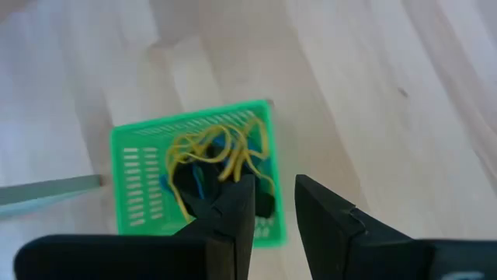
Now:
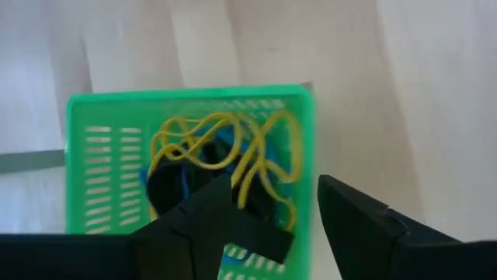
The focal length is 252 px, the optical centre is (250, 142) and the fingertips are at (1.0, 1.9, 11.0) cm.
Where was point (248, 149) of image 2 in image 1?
[236, 147]
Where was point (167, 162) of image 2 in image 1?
[182, 165]
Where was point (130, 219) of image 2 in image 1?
[157, 215]
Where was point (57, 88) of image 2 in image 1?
[83, 130]
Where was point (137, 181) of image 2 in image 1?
[158, 186]
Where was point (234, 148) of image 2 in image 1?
[225, 148]
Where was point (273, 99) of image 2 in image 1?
[245, 108]
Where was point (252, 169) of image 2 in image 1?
[240, 159]
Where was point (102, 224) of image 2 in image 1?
[139, 218]
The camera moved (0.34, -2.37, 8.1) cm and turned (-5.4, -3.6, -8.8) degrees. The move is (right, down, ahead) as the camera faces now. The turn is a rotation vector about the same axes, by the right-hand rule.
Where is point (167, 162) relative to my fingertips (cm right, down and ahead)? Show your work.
In image 1: (182, 165)
Lens distortion: small
Without the rotation = (182, 165) rotated by (5.4, 3.6, 8.8) degrees = (198, 132)
Shift in x = 198 - 167 = 31 px
Pixels from centre = 198 - 250 = -52 px
Depth = (focal length * move right - pixels from centre * move ahead) / shift = (252 * 0.34 - (-52) * 8.1) / 31 = (85.68 - (-421.2)) / 31 = 506.88 / 31 = 16.4 cm
Right of the camera = (x - centre x) * depth / focal length = (167 - 250) * 16.4 / 252 = -5.4 cm
Down from the camera = (y - centre y) * depth / focal length = (162 - 142) * 16.4 / 252 = 1.3 cm
From the fingertips = (right, down, depth) - fingertips = (-5.4, 1.3, 16.4) - (1.0, 1.9, 11.0) = (-6.4, -0.6, 5.4) cm
Is that point where the fingertips would close? no
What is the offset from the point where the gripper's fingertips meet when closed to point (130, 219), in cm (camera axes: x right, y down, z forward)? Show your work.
In image 1: (157, 215)
Lens distortion: small
Without the rotation = (157, 215) rotated by (5.4, 3.6, 8.8) degrees = (168, 176)
Shift in y = 176 - 219 = -43 px
Pixels from centre = 176 - 142 = 34 px
Depth = (focal length * move down - pixels from centre * move ahead) / shift = (252 * (-2.37) - 34 * 8.1) / (-43) = (-597.24 - 275.4) / (-43) = -872.64 / (-43) = 20.3 cm
Right of the camera ~ -9.8 cm
Down from the camera ~ 6.3 cm
From the fingertips = (right, down, depth) - fingertips = (-9.8, 6.3, 20.3) - (1.0, 1.9, 11.0) = (-10.8, 4.4, 9.3) cm
Is that point where the fingertips would close? no
